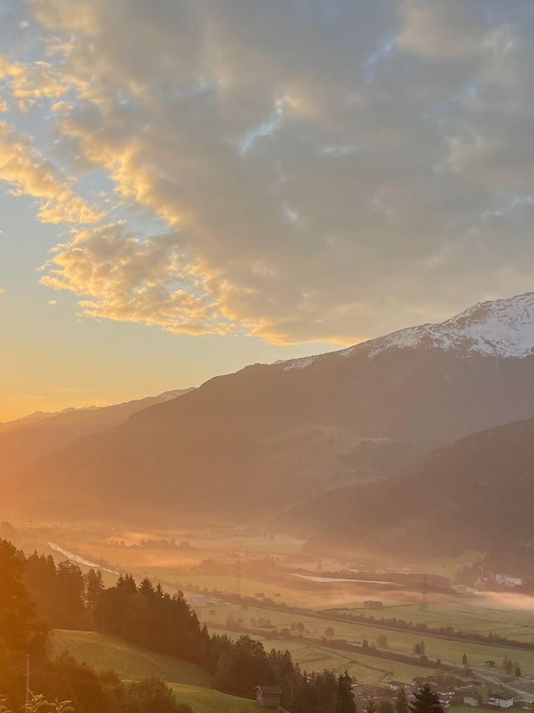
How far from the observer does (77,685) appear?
2043 inches

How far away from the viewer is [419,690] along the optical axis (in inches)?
2713

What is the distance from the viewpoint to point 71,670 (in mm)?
53480

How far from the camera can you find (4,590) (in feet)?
196

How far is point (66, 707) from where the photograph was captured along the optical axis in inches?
346
